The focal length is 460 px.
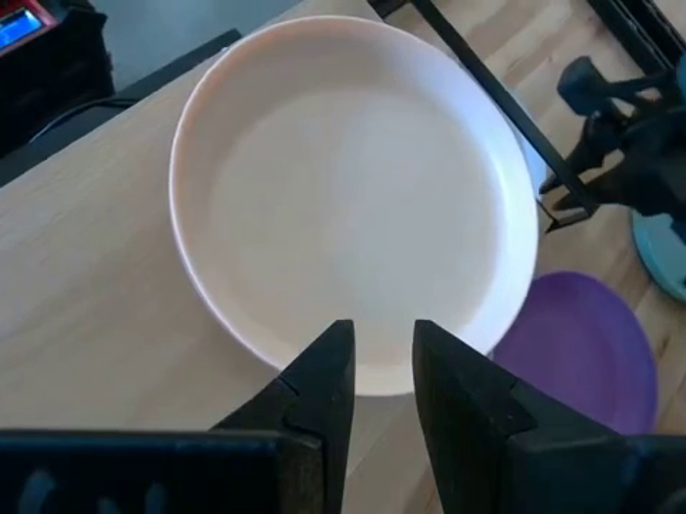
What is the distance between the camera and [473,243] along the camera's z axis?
10.30 inches

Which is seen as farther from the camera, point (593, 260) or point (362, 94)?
point (593, 260)

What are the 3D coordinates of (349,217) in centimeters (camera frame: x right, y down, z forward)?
(0.3, -2.0, 24.1)

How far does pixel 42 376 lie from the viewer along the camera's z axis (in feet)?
0.606

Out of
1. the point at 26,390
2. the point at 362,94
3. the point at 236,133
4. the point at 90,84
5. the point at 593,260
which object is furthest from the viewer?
the point at 90,84

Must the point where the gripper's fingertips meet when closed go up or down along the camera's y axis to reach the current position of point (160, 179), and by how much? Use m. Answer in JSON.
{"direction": "up", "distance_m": 0.056}

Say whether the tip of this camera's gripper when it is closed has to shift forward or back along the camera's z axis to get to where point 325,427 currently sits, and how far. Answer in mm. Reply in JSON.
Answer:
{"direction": "back", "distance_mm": 51}

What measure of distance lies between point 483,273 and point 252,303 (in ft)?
0.423

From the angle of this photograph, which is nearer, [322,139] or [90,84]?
[322,139]

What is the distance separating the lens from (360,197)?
0.246m

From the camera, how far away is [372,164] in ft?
0.825

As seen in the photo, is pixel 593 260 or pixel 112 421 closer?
pixel 112 421

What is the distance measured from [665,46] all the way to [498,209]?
1.791ft

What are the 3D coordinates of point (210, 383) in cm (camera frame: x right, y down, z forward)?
(-5.9, 5.6, 20.6)

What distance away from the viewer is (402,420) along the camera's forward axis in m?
0.385

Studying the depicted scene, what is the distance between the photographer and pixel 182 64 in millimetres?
767

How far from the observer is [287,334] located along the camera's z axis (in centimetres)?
20.8

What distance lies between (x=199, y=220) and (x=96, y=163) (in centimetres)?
5.2

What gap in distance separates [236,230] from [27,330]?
94 mm

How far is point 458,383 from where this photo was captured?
0.243 feet

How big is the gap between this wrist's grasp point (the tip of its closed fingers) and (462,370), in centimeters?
3.3

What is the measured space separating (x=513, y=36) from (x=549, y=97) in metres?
0.082

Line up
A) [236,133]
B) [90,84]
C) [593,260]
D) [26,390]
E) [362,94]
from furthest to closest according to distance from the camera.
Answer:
1. [90,84]
2. [593,260]
3. [362,94]
4. [236,133]
5. [26,390]

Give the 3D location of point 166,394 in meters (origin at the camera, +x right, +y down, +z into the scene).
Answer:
(-0.076, 0.059, 0.199)

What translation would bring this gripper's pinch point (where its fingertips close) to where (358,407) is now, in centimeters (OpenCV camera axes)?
(-0.4, 5.4, 11.6)

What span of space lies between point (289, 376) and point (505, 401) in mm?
33

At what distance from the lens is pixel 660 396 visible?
0.486 meters
